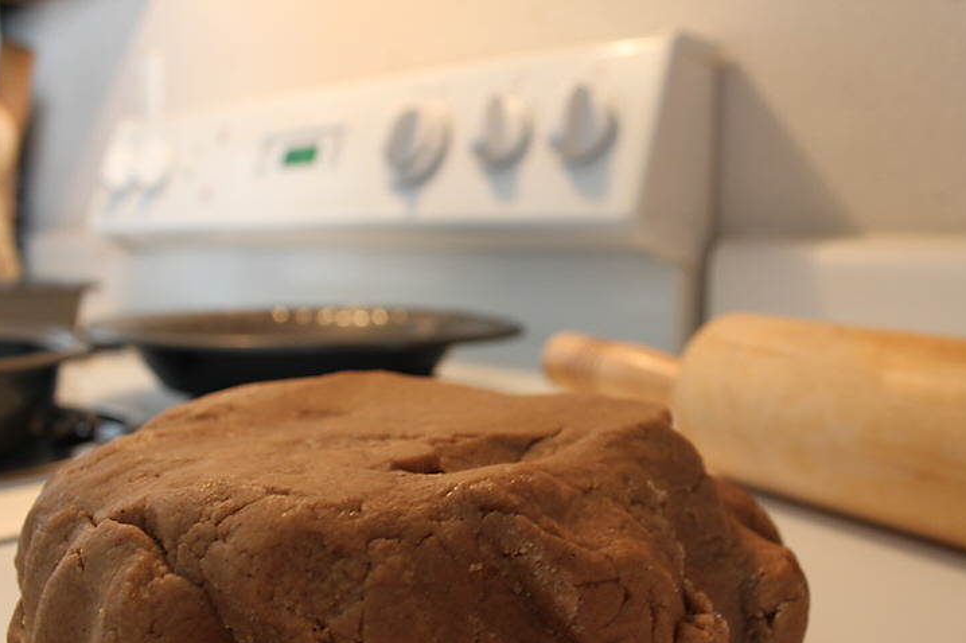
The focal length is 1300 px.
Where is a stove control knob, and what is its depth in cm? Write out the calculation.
Pixel: (417, 141)
Edge pixels: (401, 183), (433, 100)
Size in pixels = sqrt((433 - 401)^2 + (183 - 100)^2) = 89 px
Physical size ≈ 7.1 cm
Distance = focal length * physical size / size in pixels = 1300 * 7.1 / 89 = 103.7 cm
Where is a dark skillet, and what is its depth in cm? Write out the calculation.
Pixel: (292, 343)
Edge pixels: (94, 343), (518, 331)
Size in pixels = sqrt((518 - 94)^2 + (343 - 331)^2) = 424 px
Physical size ≈ 29.4 cm
Distance = focal length * physical size / size in pixels = 1300 * 29.4 / 424 = 90.1 cm
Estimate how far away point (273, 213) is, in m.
1.164
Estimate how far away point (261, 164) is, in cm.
118.2
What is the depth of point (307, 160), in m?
1.139
